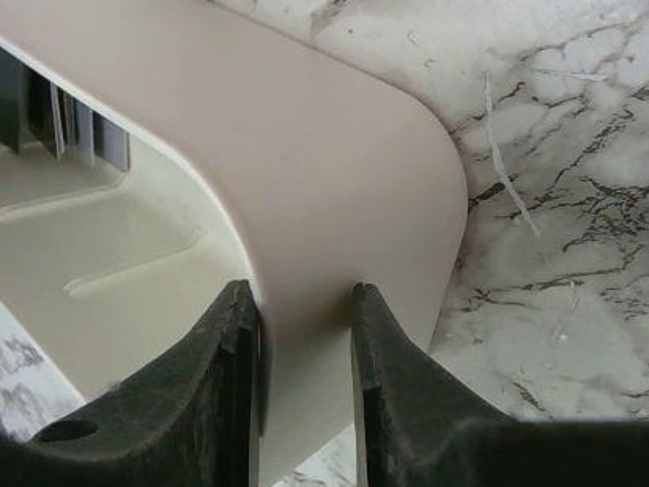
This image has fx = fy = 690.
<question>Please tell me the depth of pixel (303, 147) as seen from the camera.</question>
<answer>About 14.2cm</answer>
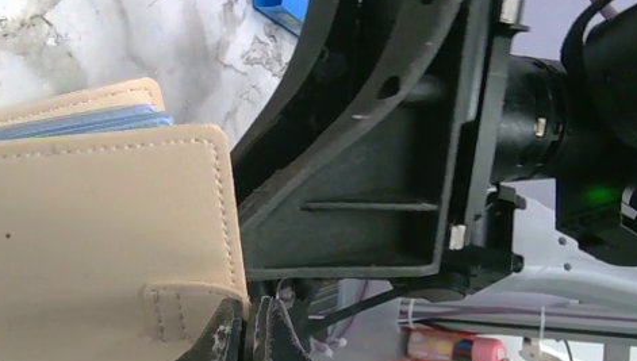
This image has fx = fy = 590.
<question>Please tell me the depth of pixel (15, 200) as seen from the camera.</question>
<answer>About 14.4cm</answer>
